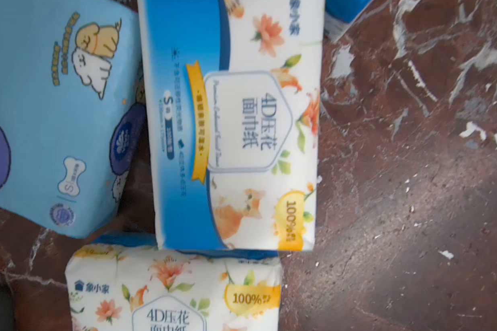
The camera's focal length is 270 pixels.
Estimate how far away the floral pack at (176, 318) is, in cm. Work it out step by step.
Actual size ≈ 12.6 cm
Edges: (70, 309), (277, 328)
Apparent size = sqrt((277 - 70)^2 + (328 - 309)^2) = 208 px
Depth = focal length * actual size / apparent size = 270 * 12.6 / 208 = 16.4 cm
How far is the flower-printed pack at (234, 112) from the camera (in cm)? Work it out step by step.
Actual size ≈ 8.7 cm
Edges: (148, 120), (319, 106)
Apparent size = sqrt((319 - 148)^2 + (120 - 106)^2) = 172 px
Depth = focal length * actual size / apparent size = 270 * 8.7 / 172 = 13.7 cm
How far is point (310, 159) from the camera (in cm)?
13.8
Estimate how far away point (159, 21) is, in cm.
13.1
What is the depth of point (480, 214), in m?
0.200
